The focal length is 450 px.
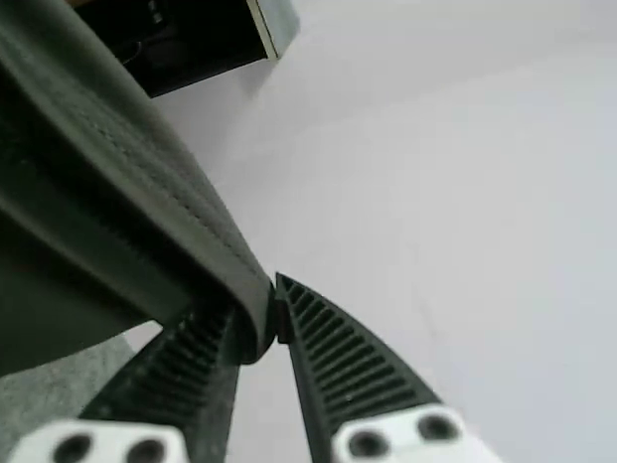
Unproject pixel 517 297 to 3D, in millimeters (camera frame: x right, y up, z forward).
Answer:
(315, -100, 692)

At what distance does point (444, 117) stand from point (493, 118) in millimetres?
91

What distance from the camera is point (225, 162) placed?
45.22 inches

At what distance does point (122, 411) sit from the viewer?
0.081 meters

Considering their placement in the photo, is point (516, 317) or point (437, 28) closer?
point (516, 317)

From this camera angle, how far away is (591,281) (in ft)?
2.156

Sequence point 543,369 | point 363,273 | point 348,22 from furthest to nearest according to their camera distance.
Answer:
point 348,22
point 363,273
point 543,369

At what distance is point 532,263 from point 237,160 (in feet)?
2.326

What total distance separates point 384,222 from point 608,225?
0.351 metres

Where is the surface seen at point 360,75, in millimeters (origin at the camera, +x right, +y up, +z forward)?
(121, 366, 1057)

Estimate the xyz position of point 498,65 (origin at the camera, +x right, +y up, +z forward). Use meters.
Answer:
(0.369, 0.324, 0.885)

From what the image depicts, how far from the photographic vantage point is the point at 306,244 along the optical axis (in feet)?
3.014

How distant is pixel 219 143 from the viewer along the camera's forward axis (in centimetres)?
119.1

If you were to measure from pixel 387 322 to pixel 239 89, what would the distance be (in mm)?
791

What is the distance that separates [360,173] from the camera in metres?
0.935

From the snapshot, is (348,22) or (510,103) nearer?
(510,103)

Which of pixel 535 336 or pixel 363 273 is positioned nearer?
pixel 535 336

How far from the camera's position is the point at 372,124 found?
977 mm

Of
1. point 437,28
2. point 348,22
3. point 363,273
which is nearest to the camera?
point 363,273

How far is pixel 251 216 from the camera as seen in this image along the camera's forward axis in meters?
1.024

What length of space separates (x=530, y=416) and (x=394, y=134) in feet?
1.858

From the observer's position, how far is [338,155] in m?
0.985

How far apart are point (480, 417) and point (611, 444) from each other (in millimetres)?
155
